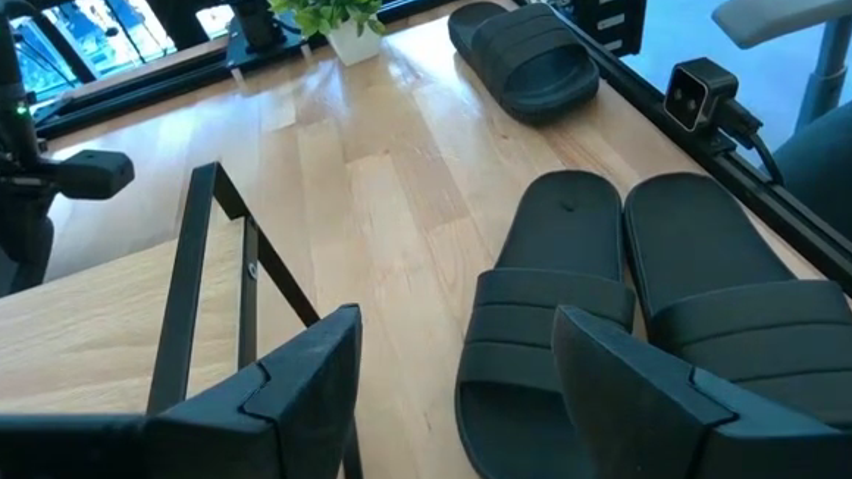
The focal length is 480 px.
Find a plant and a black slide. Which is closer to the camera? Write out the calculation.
Plant: pixel (326, 2), depth ≈ 53.5 cm
Black slide: pixel (519, 46), depth ≈ 45.8 cm
Compare the depths: 45.8 < 53.5
Closer to the camera: black slide
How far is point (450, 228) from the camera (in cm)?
38.6
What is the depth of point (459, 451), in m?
0.269
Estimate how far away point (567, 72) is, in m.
0.452
